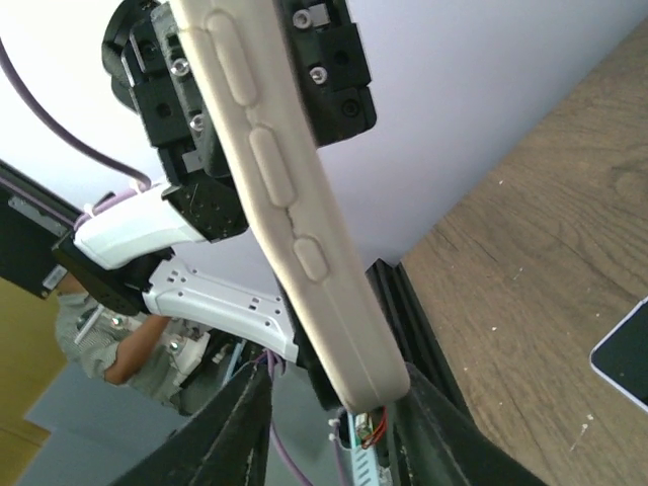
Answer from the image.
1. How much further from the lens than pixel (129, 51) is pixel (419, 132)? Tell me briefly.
20.7 inches more distance.
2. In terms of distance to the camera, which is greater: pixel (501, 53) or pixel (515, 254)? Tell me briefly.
That's pixel (501, 53).
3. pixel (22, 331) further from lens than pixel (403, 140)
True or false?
true
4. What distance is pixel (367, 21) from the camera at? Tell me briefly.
Its depth is about 24.1 inches.
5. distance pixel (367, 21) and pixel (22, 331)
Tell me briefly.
The distance is about 136.2 inches.
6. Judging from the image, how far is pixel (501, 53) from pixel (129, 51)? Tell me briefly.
My estimate is 25.4 inches.
